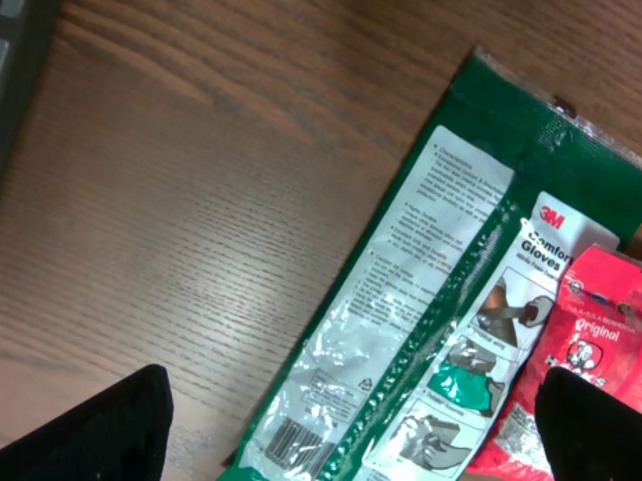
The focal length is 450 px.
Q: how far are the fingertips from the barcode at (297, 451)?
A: Approx. 0.213 m
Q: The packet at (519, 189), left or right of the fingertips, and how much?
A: 0.094 m to the right
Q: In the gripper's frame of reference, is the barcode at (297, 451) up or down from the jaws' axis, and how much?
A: 0.173 m down
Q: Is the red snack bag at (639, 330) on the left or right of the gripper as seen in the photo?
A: Right
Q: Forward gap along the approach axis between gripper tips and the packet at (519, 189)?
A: Approx. 0.165 m
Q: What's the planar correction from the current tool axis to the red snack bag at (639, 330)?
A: 0.162 m to the right, then 0.088 m down
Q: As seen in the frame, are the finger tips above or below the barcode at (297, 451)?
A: Above
